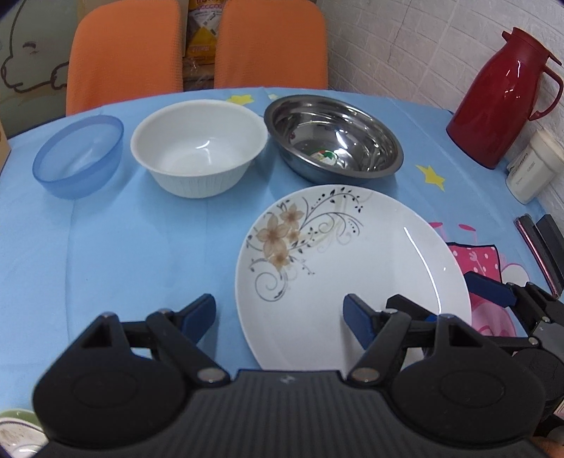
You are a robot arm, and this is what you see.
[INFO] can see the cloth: yes
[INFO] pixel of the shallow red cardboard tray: not visible
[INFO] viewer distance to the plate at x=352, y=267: 20.1cm
